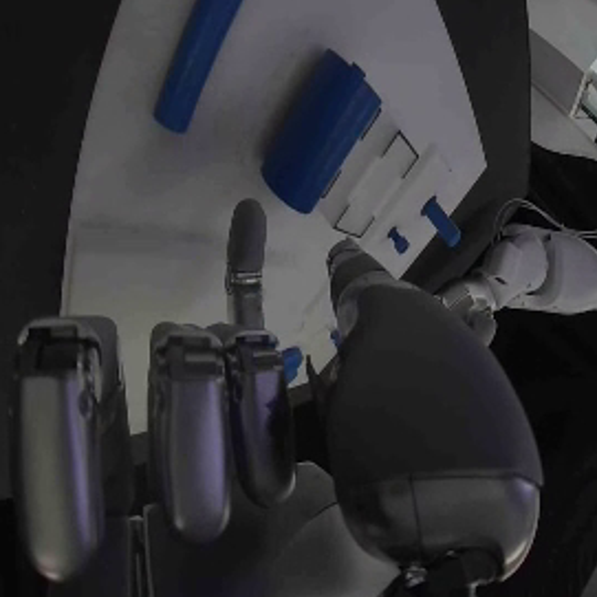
The cylinder at (320, 131) — depth?
1) 124 mm 2) 64 mm
1
The point at (448, 117) — depth?
1) 211 mm 2) 426 mm 3) 52 mm 4) 104 mm
1
The point at (413, 12) — depth?
1) 284 mm 2) 129 mm
2
The point at (106, 219) — depth?
1) 36 mm 2) 65 mm 3) 118 mm 4) 20 mm
3
The point at (289, 16) — depth?
1) 176 mm 2) 103 mm 3) 301 mm 4) 60 mm
2
The point at (289, 186) — depth?
1) 435 mm 2) 135 mm 3) 243 mm
2
Say the depth of the point at (247, 78).
1) 114 mm 2) 59 mm 3) 31 mm
1
Depth of the point at (188, 16) from the viewer?
1) 29 mm 2) 85 mm 3) 145 mm 4) 50 mm
2
